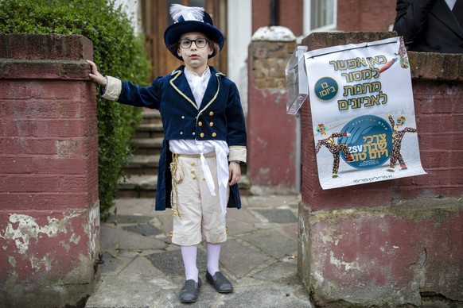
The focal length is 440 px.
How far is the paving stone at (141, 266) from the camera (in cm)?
319.1
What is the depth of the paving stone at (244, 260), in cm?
343.9
